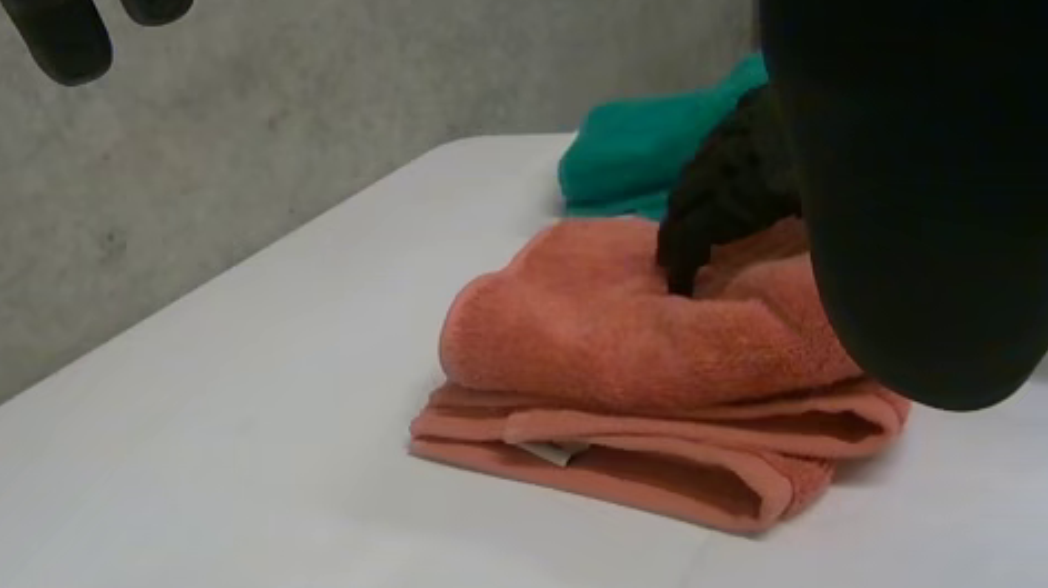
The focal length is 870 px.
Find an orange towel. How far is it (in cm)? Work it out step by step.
Position in the image: (718, 404)
Edges: (456, 303), (906, 410)
Size in the image = sqrt((906 - 456)^2 + (410 - 303)^2) = 463 px
Real size ≈ 20.3 cm
Depth = focal length * real size / size in the image = 870 * 20.3 / 463 = 38.1 cm
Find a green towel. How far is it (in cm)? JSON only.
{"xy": [620, 167], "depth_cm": 64.2}
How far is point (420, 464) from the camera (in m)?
0.442
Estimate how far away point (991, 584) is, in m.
0.290
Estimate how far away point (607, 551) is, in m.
0.353
